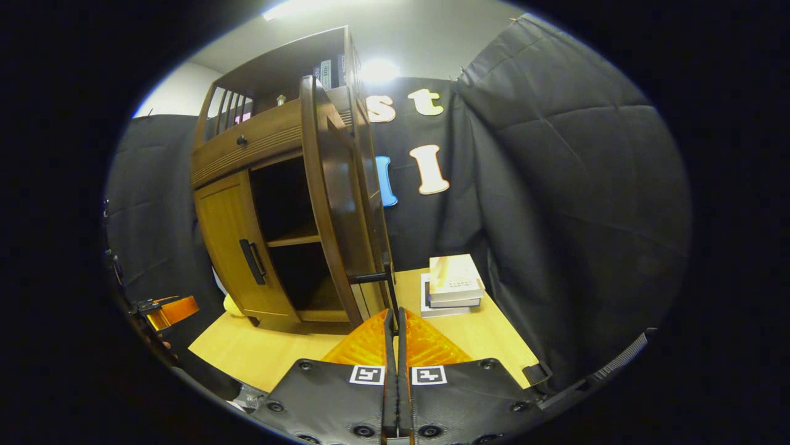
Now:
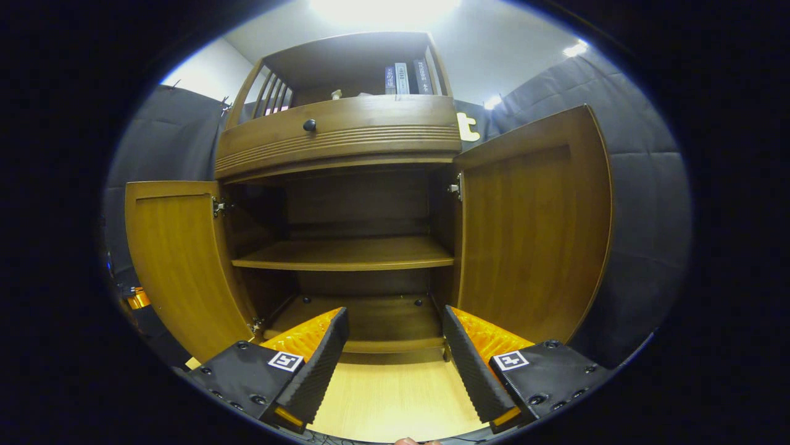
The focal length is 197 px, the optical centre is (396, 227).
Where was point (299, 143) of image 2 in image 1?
[238, 153]
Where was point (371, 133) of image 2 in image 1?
[280, 137]
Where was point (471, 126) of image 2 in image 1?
[435, 100]
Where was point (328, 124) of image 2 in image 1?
[253, 136]
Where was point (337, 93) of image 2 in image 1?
[280, 98]
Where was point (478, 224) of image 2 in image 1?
[357, 200]
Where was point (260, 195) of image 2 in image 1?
hidden
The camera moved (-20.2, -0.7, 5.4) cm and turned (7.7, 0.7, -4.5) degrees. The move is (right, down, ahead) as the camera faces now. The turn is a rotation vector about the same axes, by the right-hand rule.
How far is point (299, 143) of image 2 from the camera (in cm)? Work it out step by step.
Same point in image 1: (238, 153)
Lens distortion: too large to triangulate
Depth by eye ≈ 31.1 cm
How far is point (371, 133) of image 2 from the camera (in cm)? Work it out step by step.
Same point in image 1: (280, 137)
Lens distortion: too large to triangulate
Depth by eye ≈ 31.5 cm
